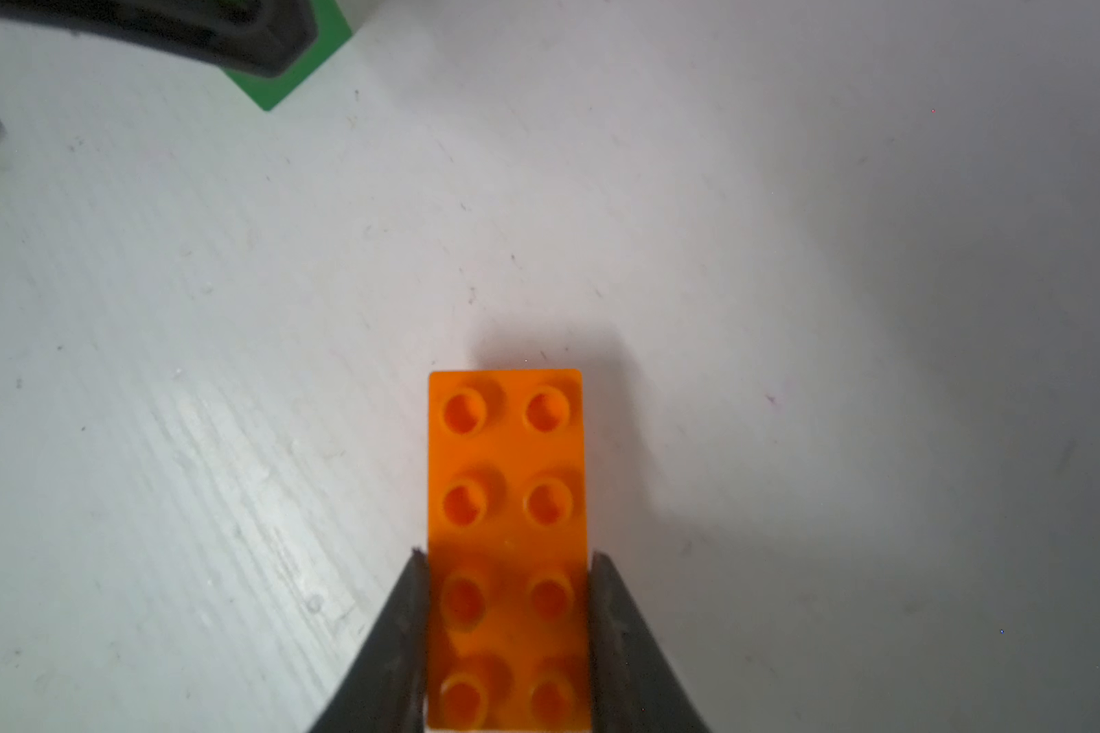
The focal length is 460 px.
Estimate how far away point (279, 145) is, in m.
0.12
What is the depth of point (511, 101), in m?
0.12
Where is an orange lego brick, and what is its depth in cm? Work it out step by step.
Pixel: (506, 545)
Endpoints: (427, 551), (587, 549)
Span in the image = √((587 − 427)² + (551 − 549)²) = 160 px
Physical span ≈ 3.0 cm
Depth = focal length × physical span ÷ span in the image = 460 × 3.0 ÷ 160 = 8.6 cm
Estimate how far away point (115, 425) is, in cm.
11.8
